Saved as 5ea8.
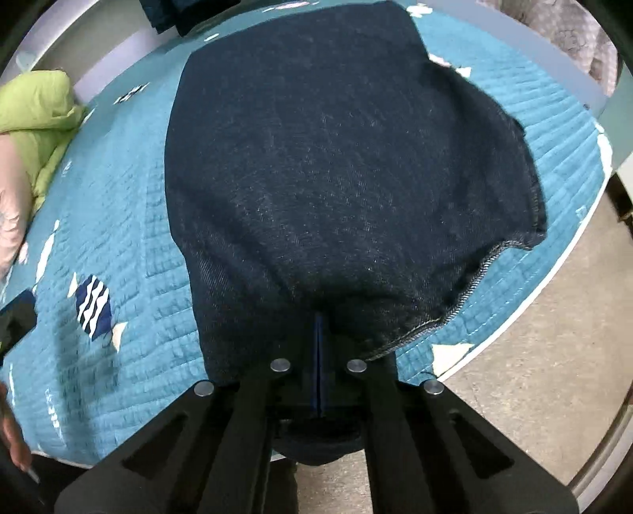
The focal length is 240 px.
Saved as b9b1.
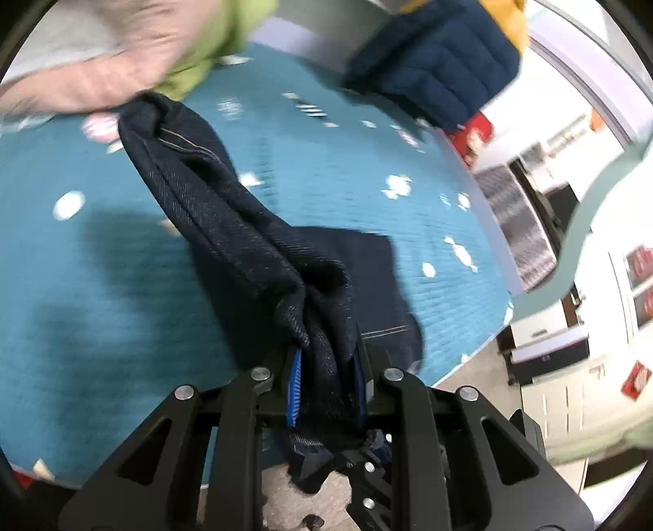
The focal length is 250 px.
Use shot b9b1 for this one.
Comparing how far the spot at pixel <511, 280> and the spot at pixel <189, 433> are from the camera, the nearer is the spot at pixel <189, 433>.
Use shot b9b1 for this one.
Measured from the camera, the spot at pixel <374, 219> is 21 inches away.
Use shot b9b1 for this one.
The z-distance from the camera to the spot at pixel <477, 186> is 38 inches.
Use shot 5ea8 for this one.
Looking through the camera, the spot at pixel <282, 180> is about 5 inches away.
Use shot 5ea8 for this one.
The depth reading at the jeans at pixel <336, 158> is 5 inches.
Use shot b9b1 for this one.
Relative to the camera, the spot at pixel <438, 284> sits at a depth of 22 inches.
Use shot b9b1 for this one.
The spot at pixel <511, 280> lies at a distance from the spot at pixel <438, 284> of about 23 inches.
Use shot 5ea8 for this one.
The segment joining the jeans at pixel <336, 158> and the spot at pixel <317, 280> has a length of 3 inches.
